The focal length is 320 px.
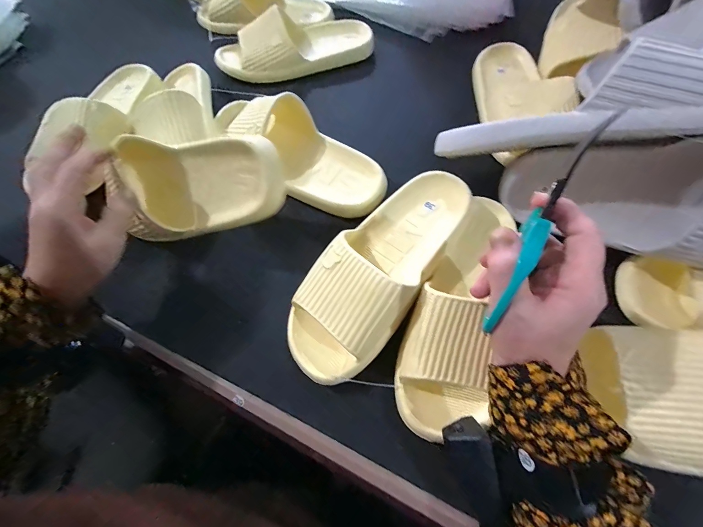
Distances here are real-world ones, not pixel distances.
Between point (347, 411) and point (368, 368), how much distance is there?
0.044m

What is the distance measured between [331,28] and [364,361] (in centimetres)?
53.7

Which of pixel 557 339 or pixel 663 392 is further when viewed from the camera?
pixel 663 392

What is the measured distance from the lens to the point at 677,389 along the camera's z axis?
0.770ft

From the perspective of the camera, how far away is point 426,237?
0.318 metres

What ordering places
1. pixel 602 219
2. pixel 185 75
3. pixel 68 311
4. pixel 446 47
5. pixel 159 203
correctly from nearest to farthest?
1. pixel 68 311
2. pixel 602 219
3. pixel 159 203
4. pixel 185 75
5. pixel 446 47

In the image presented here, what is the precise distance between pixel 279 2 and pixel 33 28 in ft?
1.694

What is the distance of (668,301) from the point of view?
0.997 feet

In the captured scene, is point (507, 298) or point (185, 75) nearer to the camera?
point (507, 298)

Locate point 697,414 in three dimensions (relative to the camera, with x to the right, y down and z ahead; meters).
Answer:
(0.250, 0.109, 0.227)

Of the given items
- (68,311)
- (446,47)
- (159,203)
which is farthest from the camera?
(446,47)

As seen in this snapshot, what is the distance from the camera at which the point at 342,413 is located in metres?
0.294

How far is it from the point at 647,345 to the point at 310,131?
0.405 m

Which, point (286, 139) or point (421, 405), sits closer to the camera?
point (421, 405)

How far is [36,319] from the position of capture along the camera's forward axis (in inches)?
9.91

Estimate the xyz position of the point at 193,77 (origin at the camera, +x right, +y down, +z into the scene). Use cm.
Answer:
(-23.3, -27.5, 46.6)

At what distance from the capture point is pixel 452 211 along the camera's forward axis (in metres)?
0.325

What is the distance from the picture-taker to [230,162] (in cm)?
29.4

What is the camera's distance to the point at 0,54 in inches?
23.71

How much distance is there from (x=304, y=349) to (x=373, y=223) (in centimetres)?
14.6

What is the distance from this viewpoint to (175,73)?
1.599ft

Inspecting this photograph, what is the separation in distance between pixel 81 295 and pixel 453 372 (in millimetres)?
321

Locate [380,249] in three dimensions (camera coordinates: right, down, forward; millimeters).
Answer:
(30, -15, 329)
